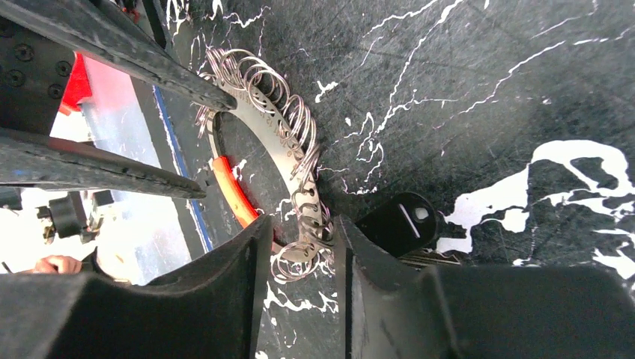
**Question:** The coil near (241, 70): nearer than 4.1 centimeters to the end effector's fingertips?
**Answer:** No

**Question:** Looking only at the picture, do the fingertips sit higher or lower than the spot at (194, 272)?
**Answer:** Higher

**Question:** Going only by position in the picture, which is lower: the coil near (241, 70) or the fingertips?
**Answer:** The fingertips

